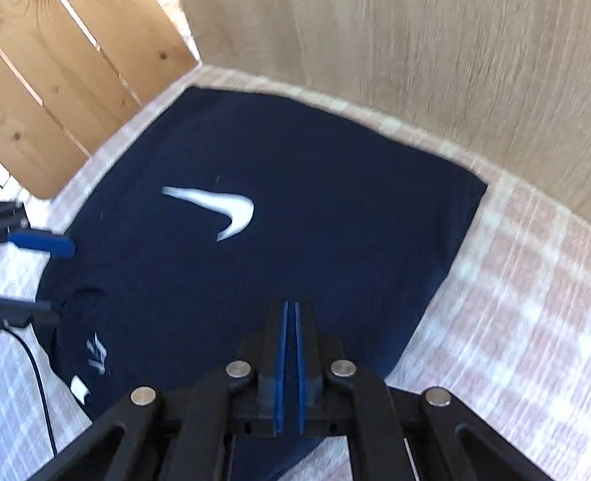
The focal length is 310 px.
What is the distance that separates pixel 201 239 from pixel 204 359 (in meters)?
0.075

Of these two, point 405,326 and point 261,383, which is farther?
point 405,326

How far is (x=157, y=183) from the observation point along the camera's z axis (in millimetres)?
223

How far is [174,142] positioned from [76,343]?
18.0 cm

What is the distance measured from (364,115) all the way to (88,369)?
0.275 metres

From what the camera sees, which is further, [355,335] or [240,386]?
[355,335]

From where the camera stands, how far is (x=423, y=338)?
13.9cm

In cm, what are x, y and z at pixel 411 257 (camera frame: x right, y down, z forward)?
(5.9, 0.9, 15.1)

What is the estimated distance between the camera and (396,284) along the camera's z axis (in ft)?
0.482

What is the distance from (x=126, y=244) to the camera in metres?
0.205

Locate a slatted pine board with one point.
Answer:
[39,43]

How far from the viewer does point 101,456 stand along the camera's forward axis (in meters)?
0.044

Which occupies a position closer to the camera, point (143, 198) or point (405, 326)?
point (405, 326)

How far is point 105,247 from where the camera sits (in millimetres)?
210

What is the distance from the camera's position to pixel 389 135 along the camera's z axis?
204 mm

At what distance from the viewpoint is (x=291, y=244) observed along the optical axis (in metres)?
0.171

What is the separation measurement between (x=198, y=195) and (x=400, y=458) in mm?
195

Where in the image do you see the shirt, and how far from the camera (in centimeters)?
[300, 204], 18.0 centimeters

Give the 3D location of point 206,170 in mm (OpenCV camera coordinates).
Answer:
(-64, -50, 212)
